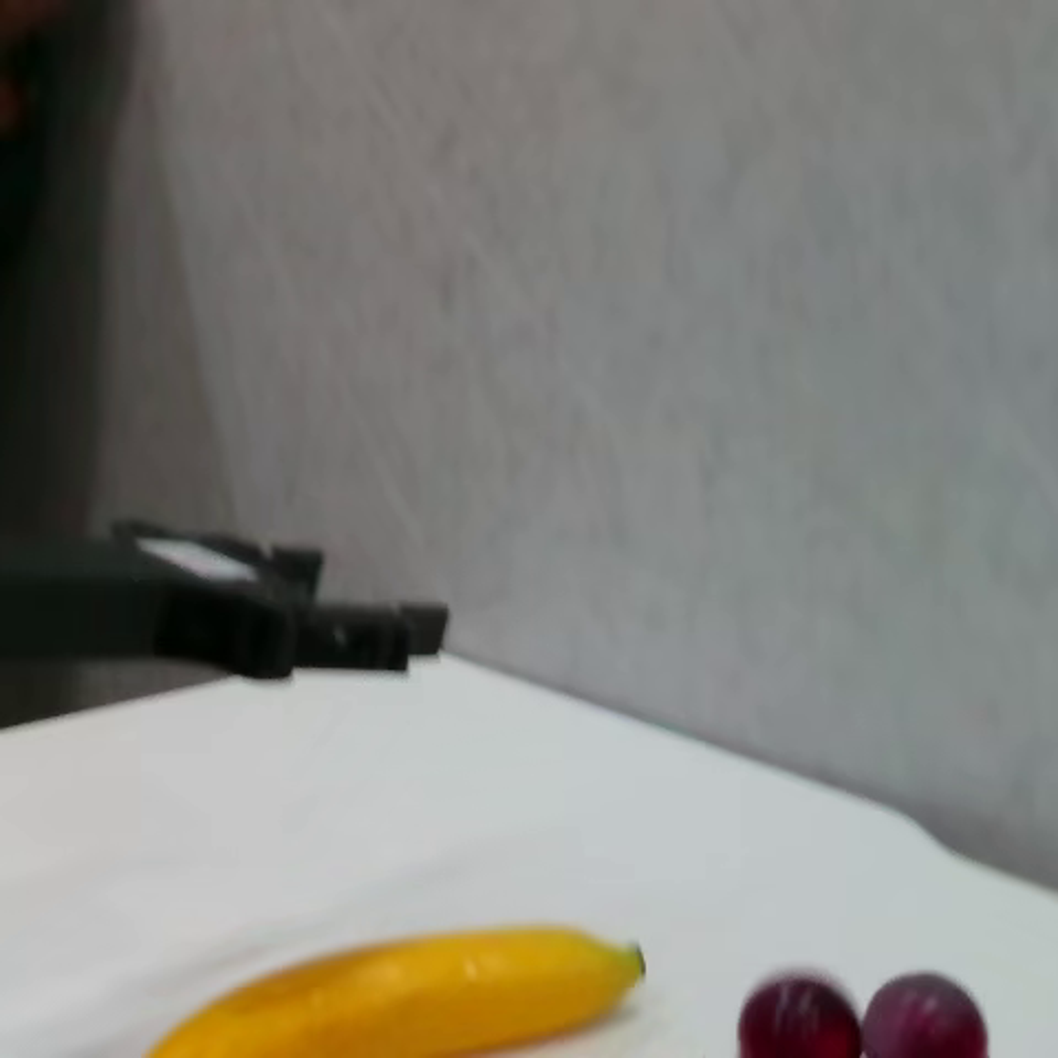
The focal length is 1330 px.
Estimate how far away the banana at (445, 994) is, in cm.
43.7
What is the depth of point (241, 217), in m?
0.991
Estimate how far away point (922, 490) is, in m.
0.652
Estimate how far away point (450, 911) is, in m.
0.554
